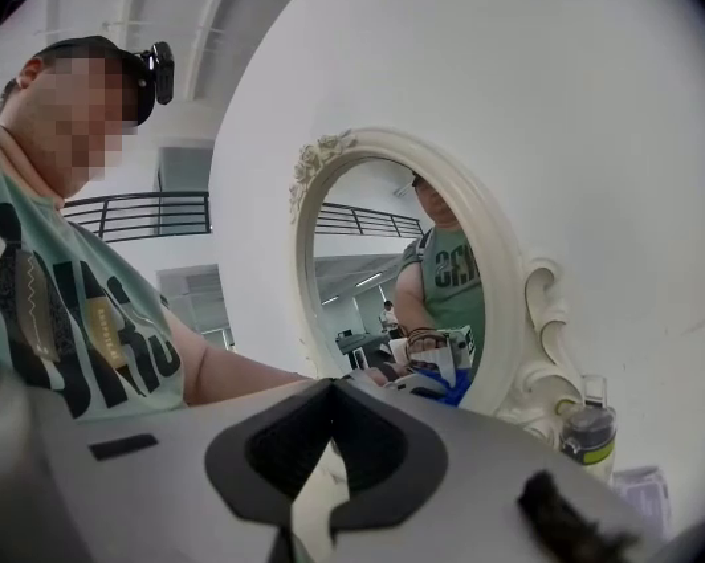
Prompt: Find which of the point at (184, 129) and the point at (195, 251) lies farther from the camera.
Response: the point at (184, 129)

Prompt: What's the distance from my viewpoint to the point at (502, 245), in inches? No need to be exact.
Response: 8 in

Prompt: Say which is nearer to the lens: the point at (300, 288) or the point at (358, 178).
Response: the point at (358, 178)

Prompt: Looking at this photo, what's the depth of the point at (316, 350), in inches? No need to be exact.
Response: 21 in

